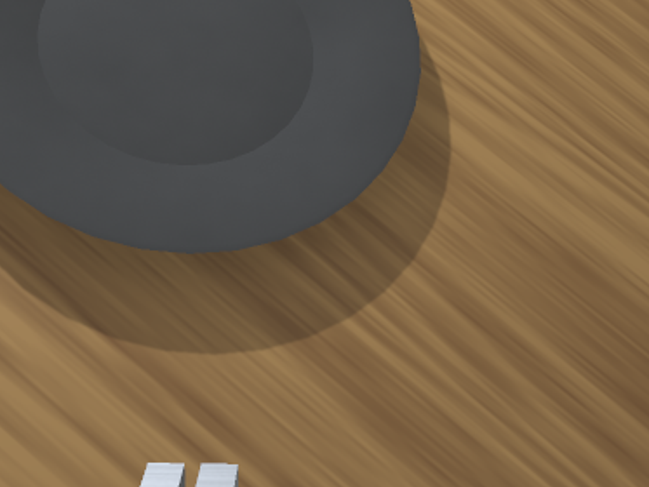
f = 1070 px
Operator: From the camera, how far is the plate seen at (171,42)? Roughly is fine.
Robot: 45 cm
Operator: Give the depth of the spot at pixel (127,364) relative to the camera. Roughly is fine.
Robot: 39 cm
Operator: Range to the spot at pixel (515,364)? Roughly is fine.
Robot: 43 cm
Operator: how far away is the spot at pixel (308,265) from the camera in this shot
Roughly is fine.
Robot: 43 cm
